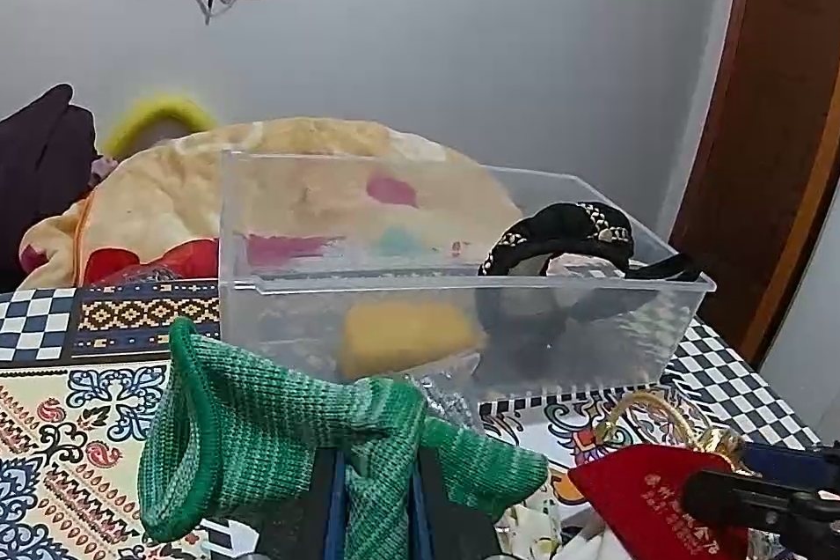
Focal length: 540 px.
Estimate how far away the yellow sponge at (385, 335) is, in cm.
22.6
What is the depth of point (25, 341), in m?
0.253
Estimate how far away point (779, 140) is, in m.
1.589
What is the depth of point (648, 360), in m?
0.282
